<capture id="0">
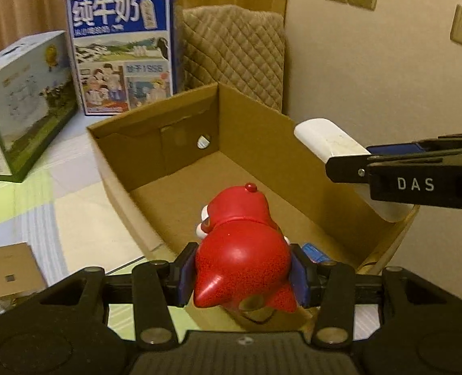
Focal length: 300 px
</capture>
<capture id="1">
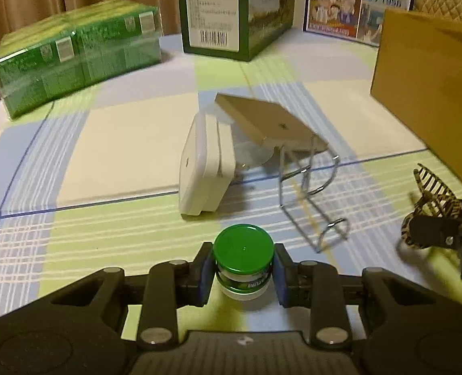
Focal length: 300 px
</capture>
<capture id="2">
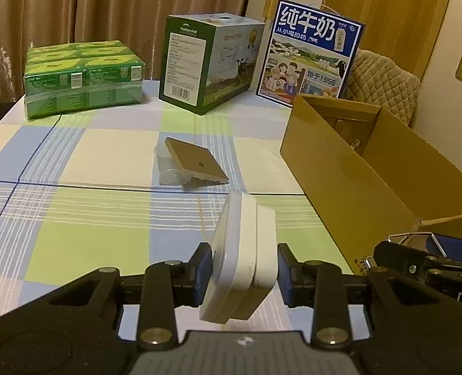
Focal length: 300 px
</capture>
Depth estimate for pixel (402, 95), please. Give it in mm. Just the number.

860

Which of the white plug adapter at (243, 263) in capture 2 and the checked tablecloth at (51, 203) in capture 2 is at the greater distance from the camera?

checked tablecloth

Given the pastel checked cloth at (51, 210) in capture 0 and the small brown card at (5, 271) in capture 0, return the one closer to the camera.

small brown card

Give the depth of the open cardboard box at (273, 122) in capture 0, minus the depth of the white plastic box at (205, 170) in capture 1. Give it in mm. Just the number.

184

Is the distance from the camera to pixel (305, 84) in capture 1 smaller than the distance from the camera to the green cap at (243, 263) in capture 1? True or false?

false

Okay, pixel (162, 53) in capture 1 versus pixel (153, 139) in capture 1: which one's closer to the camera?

pixel (153, 139) in capture 1

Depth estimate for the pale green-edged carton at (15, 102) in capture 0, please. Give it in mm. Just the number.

406

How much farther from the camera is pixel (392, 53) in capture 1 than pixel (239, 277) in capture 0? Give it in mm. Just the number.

182

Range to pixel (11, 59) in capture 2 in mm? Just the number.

1233

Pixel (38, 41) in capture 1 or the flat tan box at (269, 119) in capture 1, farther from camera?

pixel (38, 41) in capture 1

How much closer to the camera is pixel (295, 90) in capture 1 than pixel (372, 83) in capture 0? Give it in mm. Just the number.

329

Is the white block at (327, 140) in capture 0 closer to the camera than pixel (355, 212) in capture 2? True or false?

true

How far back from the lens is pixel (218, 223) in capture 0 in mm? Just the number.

146

